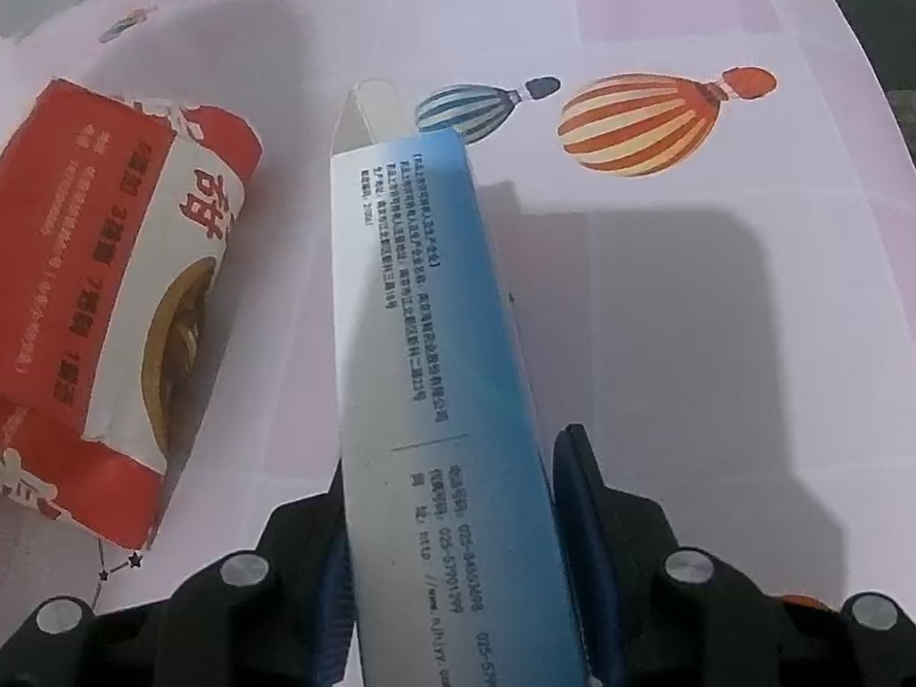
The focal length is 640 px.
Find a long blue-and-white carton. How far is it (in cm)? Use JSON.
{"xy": [449, 337], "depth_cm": 11.3}
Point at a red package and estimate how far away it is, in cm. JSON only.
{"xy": [76, 287], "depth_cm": 17.5}
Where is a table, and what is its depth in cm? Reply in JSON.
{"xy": [727, 256], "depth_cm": 19.7}
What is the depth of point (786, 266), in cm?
18.9
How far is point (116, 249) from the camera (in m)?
0.187
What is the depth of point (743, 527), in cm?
14.8
